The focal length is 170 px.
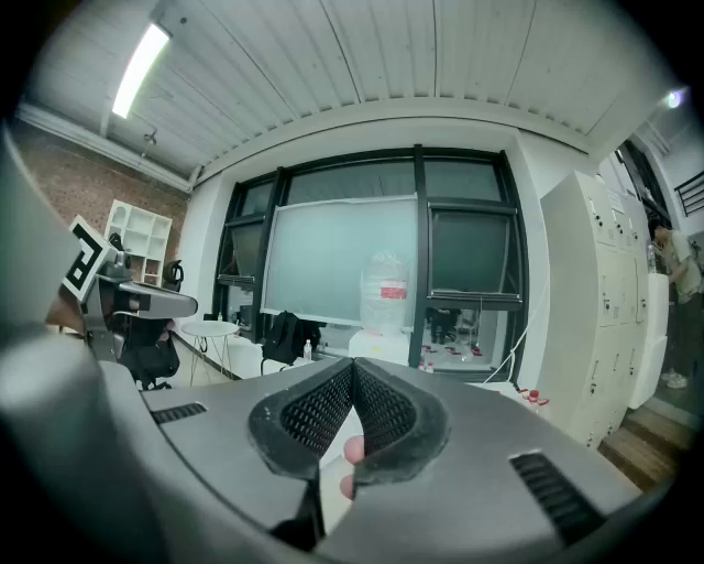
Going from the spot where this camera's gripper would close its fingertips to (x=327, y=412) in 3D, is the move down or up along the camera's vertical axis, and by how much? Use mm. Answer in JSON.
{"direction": "down", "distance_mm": 22}

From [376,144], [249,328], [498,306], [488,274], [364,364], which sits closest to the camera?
[364,364]

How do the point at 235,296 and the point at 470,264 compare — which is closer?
the point at 470,264

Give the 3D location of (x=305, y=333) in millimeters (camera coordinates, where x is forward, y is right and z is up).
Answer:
(1611, -489, -592)

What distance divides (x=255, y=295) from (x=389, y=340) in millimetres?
1607

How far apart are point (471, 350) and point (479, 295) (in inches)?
21.07

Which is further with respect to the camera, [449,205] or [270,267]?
[270,267]

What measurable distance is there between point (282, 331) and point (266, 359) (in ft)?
1.00

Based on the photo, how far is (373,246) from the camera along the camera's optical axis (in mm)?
1513

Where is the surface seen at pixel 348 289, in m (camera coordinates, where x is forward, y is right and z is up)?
(1.542, -0.047, -0.129)

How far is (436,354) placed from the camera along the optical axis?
1.31 metres

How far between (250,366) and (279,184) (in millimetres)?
2138

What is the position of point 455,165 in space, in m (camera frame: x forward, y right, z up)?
(1.400, 1.082, 1.153)

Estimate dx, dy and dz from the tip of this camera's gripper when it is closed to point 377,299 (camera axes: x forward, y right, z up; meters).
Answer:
(0.734, 0.134, -0.069)

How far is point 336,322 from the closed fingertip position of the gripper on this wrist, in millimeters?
1481

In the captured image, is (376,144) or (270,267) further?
(270,267)

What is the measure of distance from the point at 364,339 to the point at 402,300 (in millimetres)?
285

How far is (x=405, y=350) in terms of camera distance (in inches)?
29.51

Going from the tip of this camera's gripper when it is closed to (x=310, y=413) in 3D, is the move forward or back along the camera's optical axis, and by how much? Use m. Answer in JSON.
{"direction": "back", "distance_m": 0.042}

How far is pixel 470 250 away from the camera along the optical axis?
1.29 m

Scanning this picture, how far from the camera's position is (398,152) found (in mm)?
1514

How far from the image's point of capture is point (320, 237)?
1.68m

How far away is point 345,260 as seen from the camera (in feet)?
5.17

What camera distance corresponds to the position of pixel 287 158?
68.80 inches

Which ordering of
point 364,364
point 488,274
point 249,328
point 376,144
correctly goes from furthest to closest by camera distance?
point 249,328 > point 376,144 > point 488,274 > point 364,364

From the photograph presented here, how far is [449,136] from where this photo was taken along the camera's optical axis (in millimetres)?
1202

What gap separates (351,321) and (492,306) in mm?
1220
